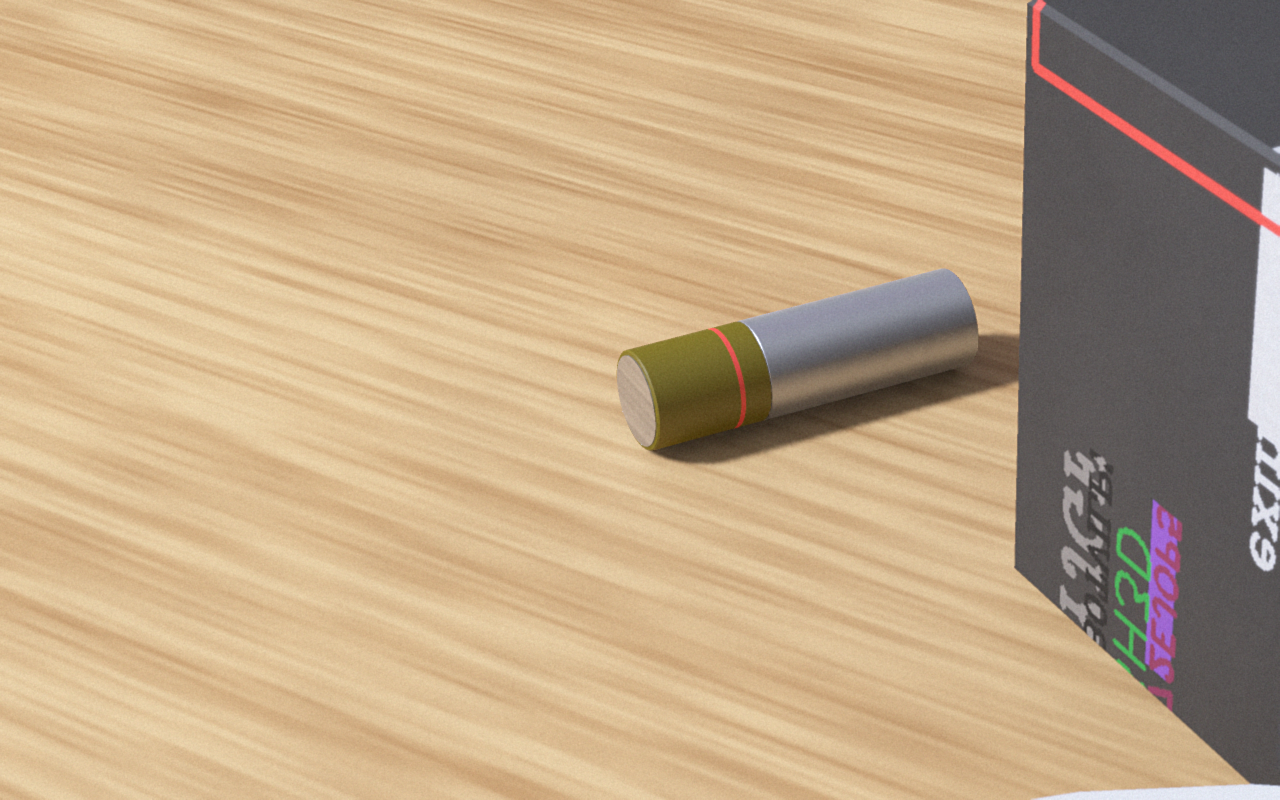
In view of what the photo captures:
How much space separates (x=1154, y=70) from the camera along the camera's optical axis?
13.69 inches

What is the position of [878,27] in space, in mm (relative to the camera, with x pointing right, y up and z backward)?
(42, 65, -556)

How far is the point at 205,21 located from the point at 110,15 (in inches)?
0.72

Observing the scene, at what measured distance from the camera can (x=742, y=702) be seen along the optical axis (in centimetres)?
38.5

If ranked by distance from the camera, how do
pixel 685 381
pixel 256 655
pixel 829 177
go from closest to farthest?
pixel 256 655 < pixel 685 381 < pixel 829 177

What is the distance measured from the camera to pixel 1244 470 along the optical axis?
35.0cm

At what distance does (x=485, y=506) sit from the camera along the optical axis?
0.426 metres

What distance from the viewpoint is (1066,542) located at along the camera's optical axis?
1.286ft

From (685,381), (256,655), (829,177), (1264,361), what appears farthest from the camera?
(829,177)

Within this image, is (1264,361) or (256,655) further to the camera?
(256,655)

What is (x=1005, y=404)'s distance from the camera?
1.455 feet

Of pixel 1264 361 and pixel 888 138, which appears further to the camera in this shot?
pixel 888 138

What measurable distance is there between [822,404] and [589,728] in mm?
79

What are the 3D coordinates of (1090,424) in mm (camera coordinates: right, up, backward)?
(54, -3, -379)

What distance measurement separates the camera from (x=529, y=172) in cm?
51.3

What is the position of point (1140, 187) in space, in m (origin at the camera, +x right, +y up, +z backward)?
(0.056, 0.024, -0.354)

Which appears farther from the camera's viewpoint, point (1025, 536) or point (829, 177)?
point (829, 177)

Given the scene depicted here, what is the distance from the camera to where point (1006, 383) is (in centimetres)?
44.9

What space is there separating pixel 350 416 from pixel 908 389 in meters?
0.079

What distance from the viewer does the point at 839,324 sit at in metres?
0.438

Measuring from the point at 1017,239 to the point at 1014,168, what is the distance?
0.024 meters

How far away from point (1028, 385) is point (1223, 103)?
0.061 meters

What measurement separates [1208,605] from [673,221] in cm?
15.3
